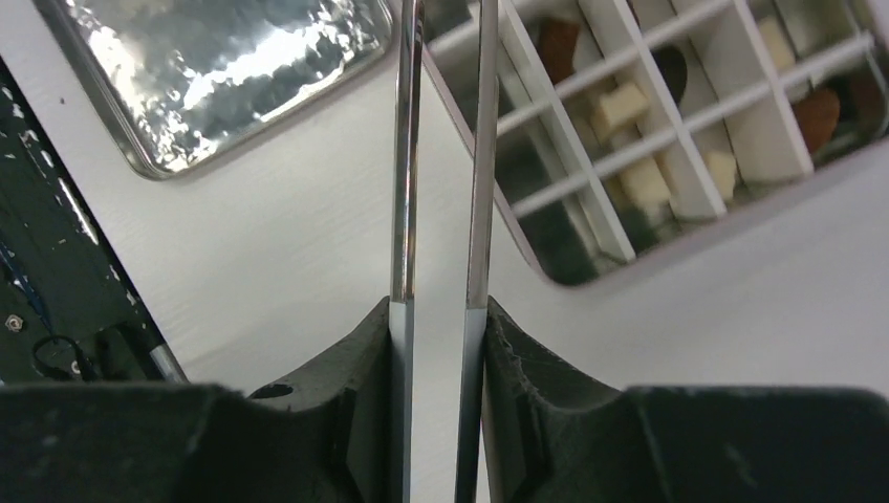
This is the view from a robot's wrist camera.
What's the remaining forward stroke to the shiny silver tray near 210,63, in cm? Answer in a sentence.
The along-axis distance from the fingertips to the shiny silver tray near 210,63 works out to 18 cm.
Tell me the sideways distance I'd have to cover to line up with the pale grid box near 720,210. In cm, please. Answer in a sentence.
For the fingers to line up with the pale grid box near 720,210, the hand should shift 13 cm right.
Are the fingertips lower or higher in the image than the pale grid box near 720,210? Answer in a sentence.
In the image, the fingertips appear lower than the pale grid box near 720,210.
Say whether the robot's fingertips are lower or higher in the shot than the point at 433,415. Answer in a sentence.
In the shot, the robot's fingertips appear higher than the point at 433,415.
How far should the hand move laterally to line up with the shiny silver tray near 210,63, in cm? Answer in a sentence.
Compared with the fingertips, the shiny silver tray near 210,63 sits off to the side by 14 cm left.
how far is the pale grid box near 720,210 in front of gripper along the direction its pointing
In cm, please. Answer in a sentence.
For the fingertips to be even with the pale grid box near 720,210, the arm must advance 7 cm.
